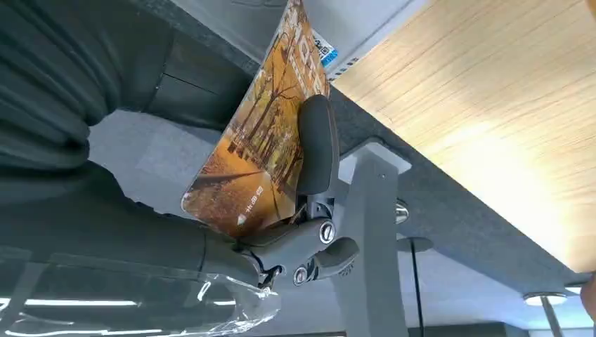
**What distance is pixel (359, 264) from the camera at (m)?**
1.16 meters

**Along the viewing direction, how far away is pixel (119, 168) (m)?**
1.65 meters

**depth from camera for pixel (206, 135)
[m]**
1.39 meters

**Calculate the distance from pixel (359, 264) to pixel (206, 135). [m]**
0.86 meters

